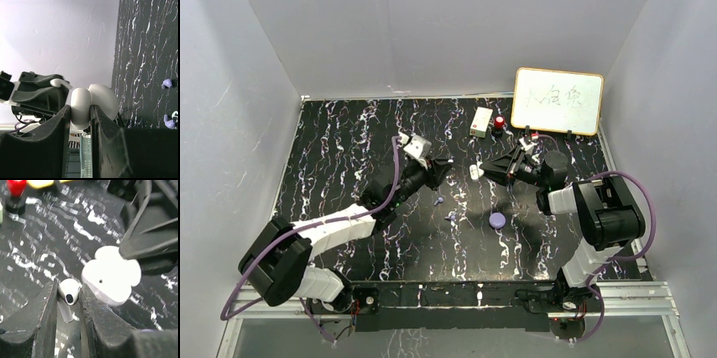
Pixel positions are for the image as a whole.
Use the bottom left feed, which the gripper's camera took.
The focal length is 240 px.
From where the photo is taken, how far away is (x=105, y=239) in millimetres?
481

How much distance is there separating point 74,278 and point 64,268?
0.084 feet

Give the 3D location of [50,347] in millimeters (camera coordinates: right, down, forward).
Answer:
(-15, 31, 95)

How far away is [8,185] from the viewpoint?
1.343 feet

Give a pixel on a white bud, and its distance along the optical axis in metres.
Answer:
(70, 290), 0.141 metres

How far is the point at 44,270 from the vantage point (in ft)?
1.300

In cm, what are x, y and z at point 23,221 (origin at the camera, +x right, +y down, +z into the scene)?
(-12.6, -9.2, 45.1)

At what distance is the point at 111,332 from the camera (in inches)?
3.05

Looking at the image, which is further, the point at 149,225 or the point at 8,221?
the point at 8,221

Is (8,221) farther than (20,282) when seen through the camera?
Yes

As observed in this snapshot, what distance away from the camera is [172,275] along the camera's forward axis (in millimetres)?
472

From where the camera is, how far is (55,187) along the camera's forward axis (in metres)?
0.541

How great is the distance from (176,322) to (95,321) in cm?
35.7

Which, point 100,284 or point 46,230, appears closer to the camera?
point 100,284

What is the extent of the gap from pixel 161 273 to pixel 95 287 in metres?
0.096

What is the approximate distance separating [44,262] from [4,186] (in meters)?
0.217

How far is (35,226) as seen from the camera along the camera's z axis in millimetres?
450

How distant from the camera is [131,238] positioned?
0.225 meters

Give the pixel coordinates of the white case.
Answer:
(111, 276)
